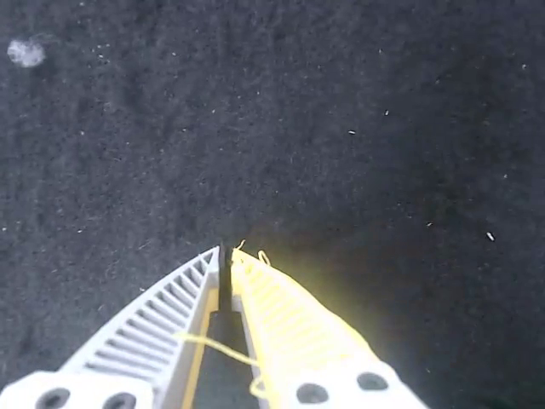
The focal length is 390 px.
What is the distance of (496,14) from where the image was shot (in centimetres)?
13.5

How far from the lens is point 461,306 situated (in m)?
0.131

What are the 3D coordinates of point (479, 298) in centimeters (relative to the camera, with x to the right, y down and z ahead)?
(7.3, 3.3, 13.1)

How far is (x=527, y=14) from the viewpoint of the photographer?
0.442 feet

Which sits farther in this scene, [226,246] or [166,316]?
[226,246]

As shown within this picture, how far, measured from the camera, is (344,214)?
134mm

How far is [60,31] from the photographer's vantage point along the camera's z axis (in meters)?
0.141

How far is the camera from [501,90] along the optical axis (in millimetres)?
134

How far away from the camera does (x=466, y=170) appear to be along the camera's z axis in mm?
133

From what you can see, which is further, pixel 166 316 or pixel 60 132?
pixel 60 132

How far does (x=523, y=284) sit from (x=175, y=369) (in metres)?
0.116

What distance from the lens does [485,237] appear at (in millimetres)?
131

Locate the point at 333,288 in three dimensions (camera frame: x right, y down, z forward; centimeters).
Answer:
(2.4, 3.0, 13.3)

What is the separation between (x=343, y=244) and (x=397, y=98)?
0.054 m

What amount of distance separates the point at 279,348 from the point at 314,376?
0.039ft

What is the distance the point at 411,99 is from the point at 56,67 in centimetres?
12.7

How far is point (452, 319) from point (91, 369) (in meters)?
0.111

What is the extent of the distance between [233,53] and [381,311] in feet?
0.338

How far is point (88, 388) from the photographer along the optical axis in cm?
7.0

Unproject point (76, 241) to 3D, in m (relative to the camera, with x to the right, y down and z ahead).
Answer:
(-0.066, 0.015, 0.138)

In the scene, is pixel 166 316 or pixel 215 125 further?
pixel 215 125
